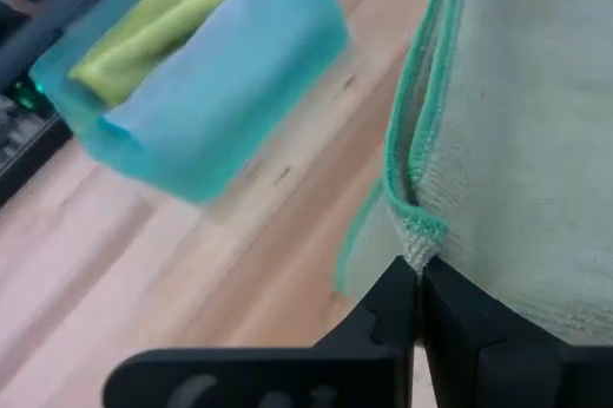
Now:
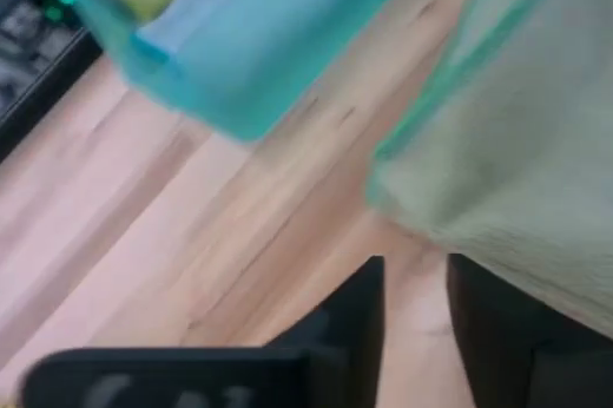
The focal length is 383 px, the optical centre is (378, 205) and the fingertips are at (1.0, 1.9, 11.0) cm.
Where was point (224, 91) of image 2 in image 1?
[176, 160]
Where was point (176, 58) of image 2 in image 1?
[136, 135]
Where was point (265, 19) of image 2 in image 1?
[212, 99]
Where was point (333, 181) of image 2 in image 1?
[272, 228]
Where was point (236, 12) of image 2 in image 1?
[187, 95]
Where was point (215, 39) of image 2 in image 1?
[168, 117]
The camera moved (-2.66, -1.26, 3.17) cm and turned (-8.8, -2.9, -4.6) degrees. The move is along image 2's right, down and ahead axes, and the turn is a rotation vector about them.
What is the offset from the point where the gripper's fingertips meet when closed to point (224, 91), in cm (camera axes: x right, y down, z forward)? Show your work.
In image 1: (176, 160)
Lens distortion: small
Corrected for the turn = (176, 160) rotated by (8.8, 2.9, 4.6) degrees = (201, 85)
Disparity in x = 201 - 224 = -23 px
Pixels from centre = 201 - 378 = -177 px
Depth = (focal length · move right - pixels from centre · move ahead) / disparity = (383 · (-2.66) - (-177) · 3.17) / (-23) = (-1018.78 - (-561.09)) / (-23) = -457.69 / (-23) = 19.9 cm
Right of the camera = (x - centre x) · depth / focal length = (224 - 378) · 19.9 / 383 = -8.0 cm
Down from the camera = (y - centre y) · depth / focal length = (91 - 205) · 19.9 / 383 = -5.9 cm
Offset = (right, down, depth) - fingertips = (-8.0, -5.9, 19.9) - (1.0, 1.9, 11.0) = (-9.0, -7.8, 8.9) cm
Is that point where the fingertips would close? no
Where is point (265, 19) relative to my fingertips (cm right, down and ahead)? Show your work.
In image 1: (212, 99)
Lens distortion: small
Corrected for the turn = (212, 99) rotated by (8.8, 2.9, 4.6) degrees = (237, 22)
Disparity in x = 237 - 265 = -28 px
Pixels from centre = 237 - 378 = -141 px
Depth = (focal length · move right - pixels from centre · move ahead) / disparity = (383 · (-2.66) - (-141) · 3.17) / (-28) = (-1018.78 - (-446.97)) / (-28) = -571.81 / (-28) = 20.4 cm
Right of the camera = (x - centre x) · depth / focal length = (265 - 378) · 20.4 / 383 = -6.0 cm
Down from the camera = (y - centre y) · depth / focal length = (19 - 205) · 20.4 / 383 = -9.9 cm
Offset = (right, down, depth) - fingertips = (-6.0, -9.9, 20.4) - (1.0, 1.9, 11.0) = (-7.0, -11.8, 9.4) cm
Is that point where the fingertips would close? no
